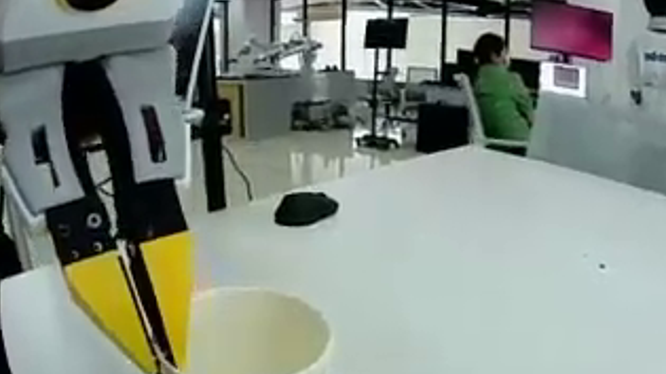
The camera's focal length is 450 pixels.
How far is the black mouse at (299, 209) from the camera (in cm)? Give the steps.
Real span ≈ 8.7 cm
Edge pixels: (278, 209), (337, 209)
Apparent span = 337 - 278 = 59 px
Depth = focal length × real span / apparent span = 450 × 8.7 / 59 = 66.4 cm
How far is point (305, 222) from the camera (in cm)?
62.5
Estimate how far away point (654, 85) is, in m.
1.67
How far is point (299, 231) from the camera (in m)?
0.61
